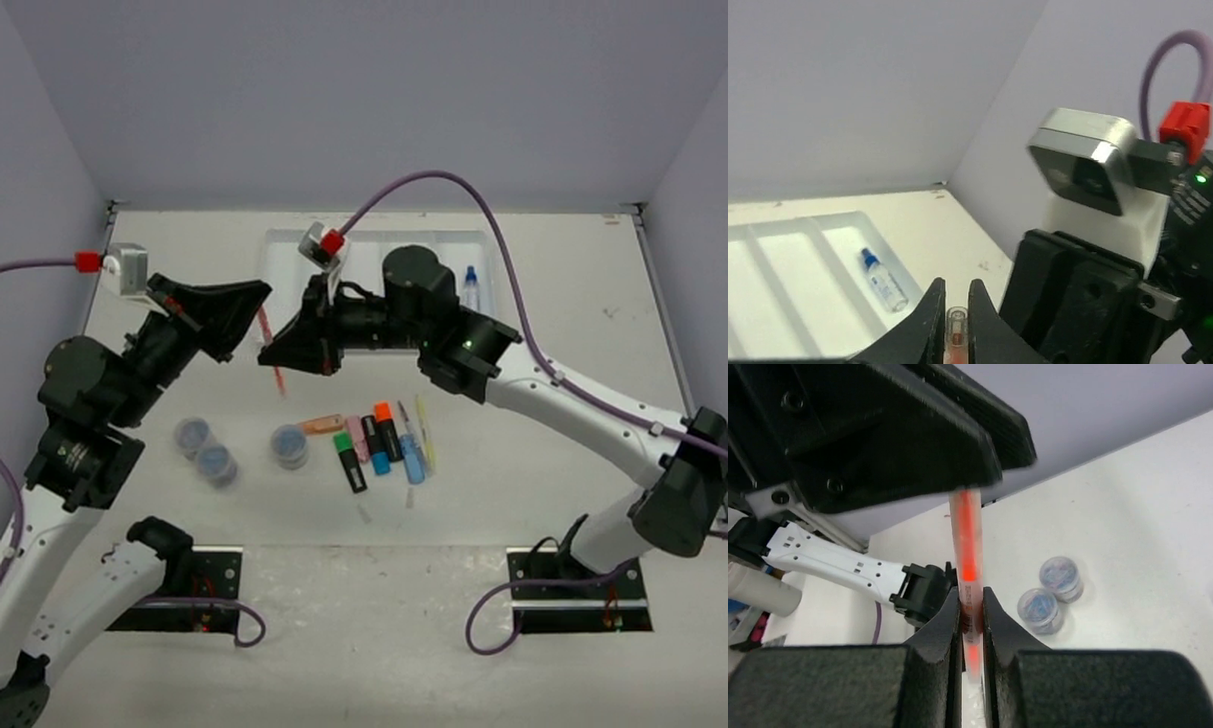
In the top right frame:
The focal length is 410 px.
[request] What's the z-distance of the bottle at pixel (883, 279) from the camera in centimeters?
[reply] 68.9 cm
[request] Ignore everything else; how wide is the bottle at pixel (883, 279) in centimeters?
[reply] 4.2 cm
